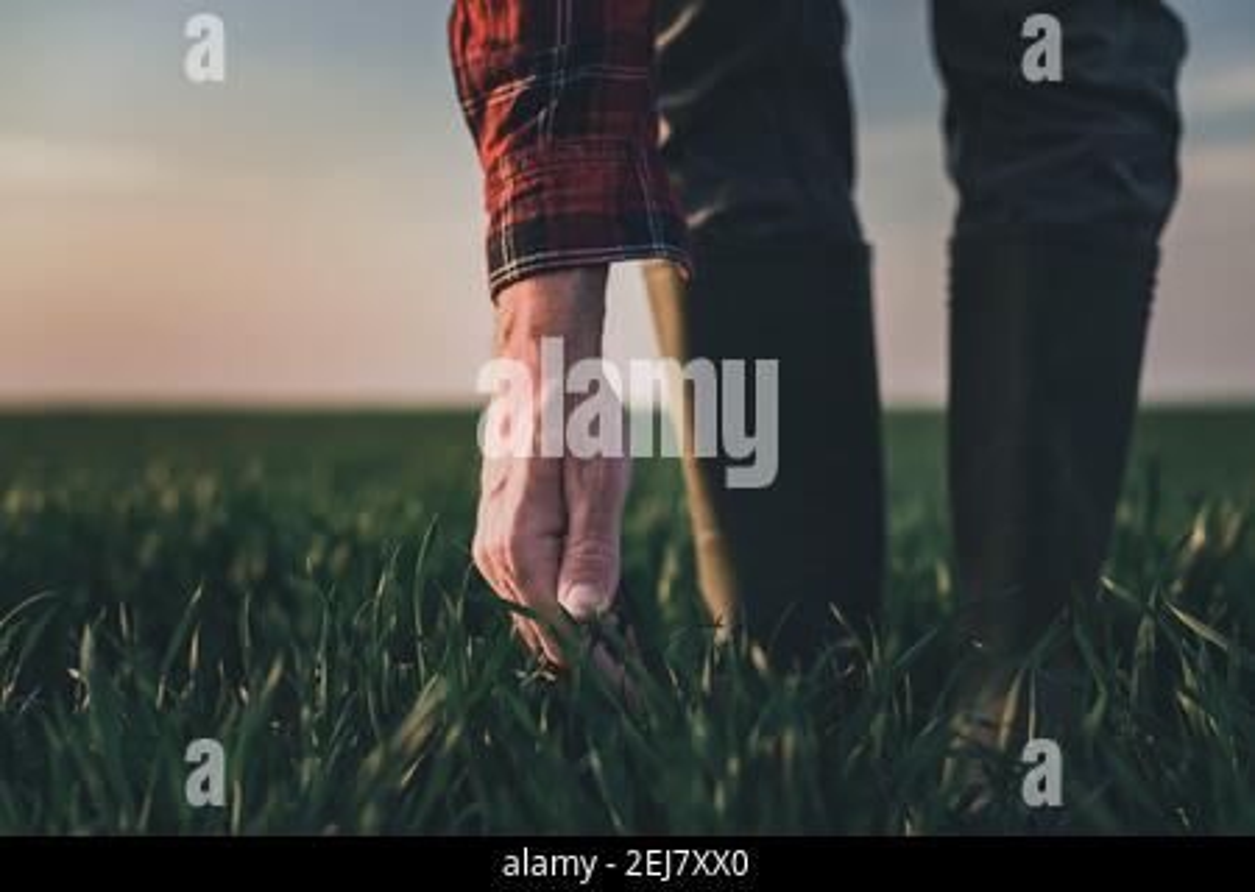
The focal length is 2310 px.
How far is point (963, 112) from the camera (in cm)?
162.8
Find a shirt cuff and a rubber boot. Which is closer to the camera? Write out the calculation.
Shirt cuff: at (578, 210), depth ≈ 129.4 cm
Rubber boot: at (1038, 450), depth ≈ 157.6 cm
Comparison: 129.4 < 157.6
Closer: shirt cuff
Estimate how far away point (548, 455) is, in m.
1.26
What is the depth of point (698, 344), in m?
1.68
